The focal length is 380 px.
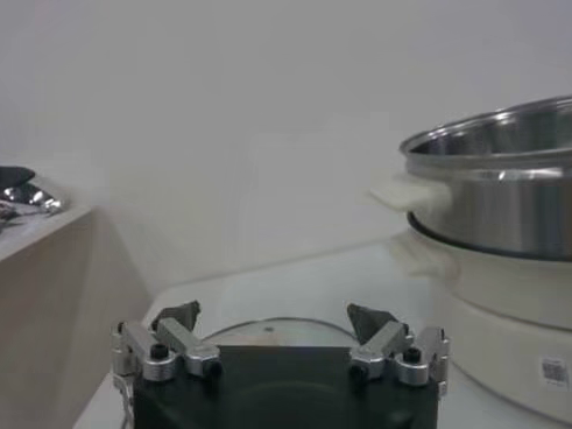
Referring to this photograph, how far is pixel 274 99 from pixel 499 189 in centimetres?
47.2

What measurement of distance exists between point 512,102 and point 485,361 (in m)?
0.52

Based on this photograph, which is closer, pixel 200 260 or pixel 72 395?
pixel 200 260

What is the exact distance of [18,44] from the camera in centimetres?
64.2

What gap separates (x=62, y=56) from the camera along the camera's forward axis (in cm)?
64.8

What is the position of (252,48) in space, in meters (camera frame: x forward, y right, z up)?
(0.651, -0.059, 0.283)

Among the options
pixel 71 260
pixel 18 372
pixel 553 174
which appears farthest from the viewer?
pixel 18 372

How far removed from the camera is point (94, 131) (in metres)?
0.68

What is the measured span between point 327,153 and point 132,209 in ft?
1.26

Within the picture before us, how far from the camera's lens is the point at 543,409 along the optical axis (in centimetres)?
30.7

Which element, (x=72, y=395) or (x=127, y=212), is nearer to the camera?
(x=127, y=212)

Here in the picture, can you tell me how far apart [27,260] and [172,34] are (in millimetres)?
536

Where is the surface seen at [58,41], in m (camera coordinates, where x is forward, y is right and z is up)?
(0.642, -0.399, 0.303)

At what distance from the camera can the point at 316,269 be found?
680mm

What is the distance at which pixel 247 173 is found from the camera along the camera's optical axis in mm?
705

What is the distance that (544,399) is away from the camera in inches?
11.91

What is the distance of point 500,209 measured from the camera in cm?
27.5

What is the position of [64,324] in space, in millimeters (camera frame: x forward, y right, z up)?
(784, -474, -235)

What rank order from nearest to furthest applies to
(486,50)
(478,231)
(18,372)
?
(478,231) < (486,50) < (18,372)

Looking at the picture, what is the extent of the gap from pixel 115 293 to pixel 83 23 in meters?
0.51

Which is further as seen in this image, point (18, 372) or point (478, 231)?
point (18, 372)

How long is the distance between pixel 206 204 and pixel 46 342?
1.583 ft

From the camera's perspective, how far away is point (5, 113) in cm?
67.3
